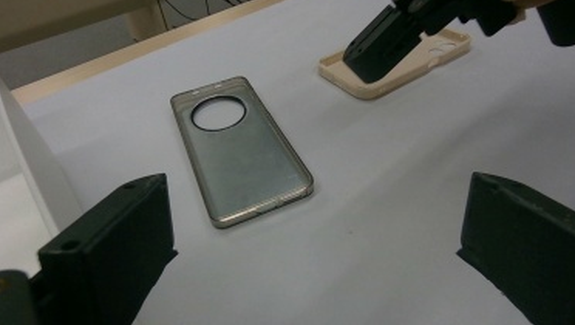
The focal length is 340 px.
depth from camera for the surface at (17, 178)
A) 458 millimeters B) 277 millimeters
B
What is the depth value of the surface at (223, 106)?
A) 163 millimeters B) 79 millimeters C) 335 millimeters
C
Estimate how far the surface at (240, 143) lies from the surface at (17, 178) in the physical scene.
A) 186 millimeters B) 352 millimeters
A
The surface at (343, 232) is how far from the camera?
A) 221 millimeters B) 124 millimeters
A
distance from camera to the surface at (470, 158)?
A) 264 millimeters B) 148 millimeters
A
